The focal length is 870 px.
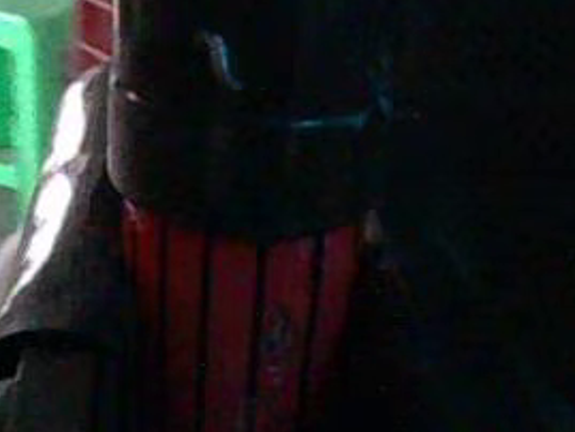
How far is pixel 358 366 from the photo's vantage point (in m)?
0.074

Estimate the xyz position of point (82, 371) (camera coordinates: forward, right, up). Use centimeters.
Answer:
(6.4, -1.5, -1.2)

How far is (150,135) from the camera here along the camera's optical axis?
0.210 ft

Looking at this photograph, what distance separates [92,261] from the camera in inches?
2.81

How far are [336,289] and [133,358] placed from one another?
17 mm

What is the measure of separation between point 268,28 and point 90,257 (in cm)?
2.5

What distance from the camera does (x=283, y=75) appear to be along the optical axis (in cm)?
6.2

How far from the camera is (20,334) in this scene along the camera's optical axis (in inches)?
2.55

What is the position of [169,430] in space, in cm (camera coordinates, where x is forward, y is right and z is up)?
(7.6, -1.0, -1.9)

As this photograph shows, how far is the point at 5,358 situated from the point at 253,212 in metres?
0.022

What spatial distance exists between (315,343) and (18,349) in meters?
0.024

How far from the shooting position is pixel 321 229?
0.067m

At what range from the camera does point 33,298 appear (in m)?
0.067

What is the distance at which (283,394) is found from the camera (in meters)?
0.074

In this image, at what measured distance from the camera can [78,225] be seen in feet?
0.243

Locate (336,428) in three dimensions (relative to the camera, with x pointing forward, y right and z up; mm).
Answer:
(78, 4, -19)
